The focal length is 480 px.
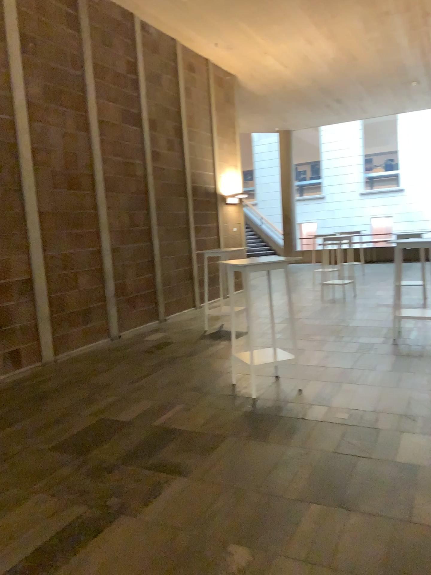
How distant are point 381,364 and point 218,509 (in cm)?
270

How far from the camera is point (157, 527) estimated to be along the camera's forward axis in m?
2.40

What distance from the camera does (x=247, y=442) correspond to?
129 inches

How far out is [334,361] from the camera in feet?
15.7

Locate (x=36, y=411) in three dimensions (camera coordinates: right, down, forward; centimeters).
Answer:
(-155, 107, 409)

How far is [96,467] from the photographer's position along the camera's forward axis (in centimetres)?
306

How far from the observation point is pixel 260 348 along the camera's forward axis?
462 centimetres

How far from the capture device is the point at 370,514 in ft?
7.85

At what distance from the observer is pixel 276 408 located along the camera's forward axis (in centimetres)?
382

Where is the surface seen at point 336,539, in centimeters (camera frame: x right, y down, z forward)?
(56, 118, 223)

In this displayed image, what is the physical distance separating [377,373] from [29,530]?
3194 millimetres

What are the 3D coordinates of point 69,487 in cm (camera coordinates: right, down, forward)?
(-87, 120, 283)

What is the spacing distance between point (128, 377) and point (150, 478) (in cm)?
209

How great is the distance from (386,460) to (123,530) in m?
1.60

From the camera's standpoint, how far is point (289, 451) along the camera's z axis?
3105 mm

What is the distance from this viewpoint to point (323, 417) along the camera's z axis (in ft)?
11.8
